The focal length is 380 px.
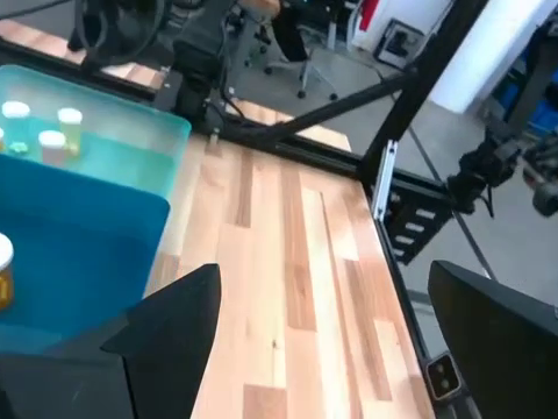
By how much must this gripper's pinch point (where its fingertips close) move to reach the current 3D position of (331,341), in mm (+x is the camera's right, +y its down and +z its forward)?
(52, 142, 350)

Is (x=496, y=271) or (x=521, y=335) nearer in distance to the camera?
(x=521, y=335)

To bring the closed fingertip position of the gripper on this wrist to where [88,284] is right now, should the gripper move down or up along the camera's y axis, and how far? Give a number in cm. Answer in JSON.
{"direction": "down", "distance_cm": 6.0}

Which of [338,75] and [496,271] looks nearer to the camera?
[496,271]

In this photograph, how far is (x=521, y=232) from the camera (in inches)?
118.84

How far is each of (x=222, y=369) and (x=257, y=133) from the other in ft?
1.490

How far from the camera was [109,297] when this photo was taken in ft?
1.308

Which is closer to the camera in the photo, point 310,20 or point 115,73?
point 115,73

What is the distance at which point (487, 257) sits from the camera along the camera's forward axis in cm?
253.9

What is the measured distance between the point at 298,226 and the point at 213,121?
0.831ft

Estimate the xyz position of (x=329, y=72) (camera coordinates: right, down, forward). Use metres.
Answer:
(0.586, -1.576, 4.341)

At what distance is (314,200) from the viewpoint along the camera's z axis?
2.205 feet

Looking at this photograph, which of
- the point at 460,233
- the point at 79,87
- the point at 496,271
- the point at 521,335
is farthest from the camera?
the point at 460,233

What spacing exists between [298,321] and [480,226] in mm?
2834

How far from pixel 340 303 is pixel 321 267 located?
2.47 inches

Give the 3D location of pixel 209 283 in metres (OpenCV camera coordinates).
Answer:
(-0.017, 0.018, 0.094)

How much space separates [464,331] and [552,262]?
3.475 metres

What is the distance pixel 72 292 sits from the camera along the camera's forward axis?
38.8 cm

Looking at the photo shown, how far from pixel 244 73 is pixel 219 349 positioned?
3.306m

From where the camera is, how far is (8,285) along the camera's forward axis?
342mm

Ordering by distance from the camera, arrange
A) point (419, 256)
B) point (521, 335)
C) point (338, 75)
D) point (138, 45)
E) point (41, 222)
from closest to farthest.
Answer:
point (521, 335) → point (138, 45) → point (41, 222) → point (419, 256) → point (338, 75)

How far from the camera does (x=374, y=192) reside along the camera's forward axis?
0.731 metres

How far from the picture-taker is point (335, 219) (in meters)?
0.652

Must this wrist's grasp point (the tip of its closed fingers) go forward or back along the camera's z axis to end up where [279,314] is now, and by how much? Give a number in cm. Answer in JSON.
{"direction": "forward", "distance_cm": 35.2}

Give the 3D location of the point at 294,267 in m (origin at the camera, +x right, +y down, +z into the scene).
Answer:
(0.022, 0.081, 0.531)

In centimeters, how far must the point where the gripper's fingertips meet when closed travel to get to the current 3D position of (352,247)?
51.5

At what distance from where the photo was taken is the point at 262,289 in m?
0.481
